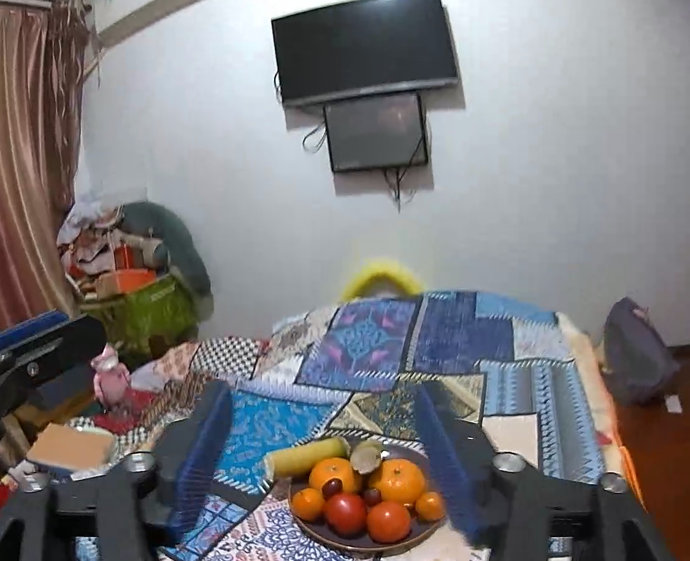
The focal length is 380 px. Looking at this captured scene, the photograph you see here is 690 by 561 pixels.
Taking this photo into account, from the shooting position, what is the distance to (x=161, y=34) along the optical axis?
5.031ft

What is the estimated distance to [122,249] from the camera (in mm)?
1537

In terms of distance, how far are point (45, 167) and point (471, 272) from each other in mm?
2246

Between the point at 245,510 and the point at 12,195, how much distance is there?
1830 mm

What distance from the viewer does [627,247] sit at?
4.384 ft

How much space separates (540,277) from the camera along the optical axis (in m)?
1.483

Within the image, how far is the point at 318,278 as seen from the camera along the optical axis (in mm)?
1728

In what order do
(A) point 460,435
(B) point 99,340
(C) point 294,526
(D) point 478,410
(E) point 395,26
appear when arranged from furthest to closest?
(E) point 395,26 → (D) point 478,410 → (C) point 294,526 → (B) point 99,340 → (A) point 460,435

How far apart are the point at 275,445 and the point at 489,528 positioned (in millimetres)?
526

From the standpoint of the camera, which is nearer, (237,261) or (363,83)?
(363,83)

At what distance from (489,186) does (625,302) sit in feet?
2.736

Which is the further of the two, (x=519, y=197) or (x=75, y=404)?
(x=519, y=197)

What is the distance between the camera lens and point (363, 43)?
51.44 inches

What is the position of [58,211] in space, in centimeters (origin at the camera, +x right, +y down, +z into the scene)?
(-158.6, -40.9, 165.2)

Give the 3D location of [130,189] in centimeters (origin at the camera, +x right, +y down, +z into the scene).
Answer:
(-117.3, -51.5, 182.0)

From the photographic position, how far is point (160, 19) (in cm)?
150.4

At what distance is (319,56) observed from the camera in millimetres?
1359

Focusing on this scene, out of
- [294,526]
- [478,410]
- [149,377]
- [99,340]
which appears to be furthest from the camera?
[149,377]

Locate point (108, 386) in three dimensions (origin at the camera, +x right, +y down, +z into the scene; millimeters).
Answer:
(-721, 322, 968)

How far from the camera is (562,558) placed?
264 millimetres

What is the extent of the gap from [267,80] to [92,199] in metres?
1.214

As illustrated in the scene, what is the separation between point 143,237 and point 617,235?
2196mm
